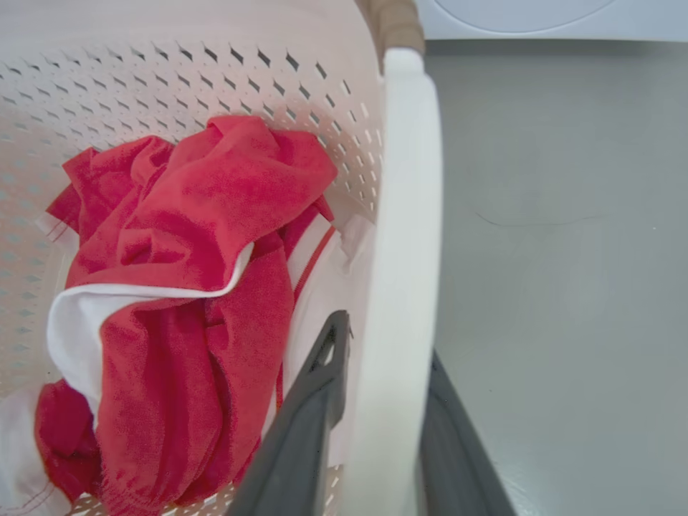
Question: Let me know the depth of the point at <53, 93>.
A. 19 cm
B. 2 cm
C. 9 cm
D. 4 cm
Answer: A

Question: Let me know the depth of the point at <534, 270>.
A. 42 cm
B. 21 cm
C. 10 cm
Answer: B

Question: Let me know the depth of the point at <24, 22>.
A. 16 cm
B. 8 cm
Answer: A

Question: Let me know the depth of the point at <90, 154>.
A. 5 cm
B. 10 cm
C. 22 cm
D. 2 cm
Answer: C

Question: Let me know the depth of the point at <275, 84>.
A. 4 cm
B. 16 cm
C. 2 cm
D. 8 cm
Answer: B

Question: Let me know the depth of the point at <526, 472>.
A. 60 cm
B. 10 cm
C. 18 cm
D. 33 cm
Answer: C

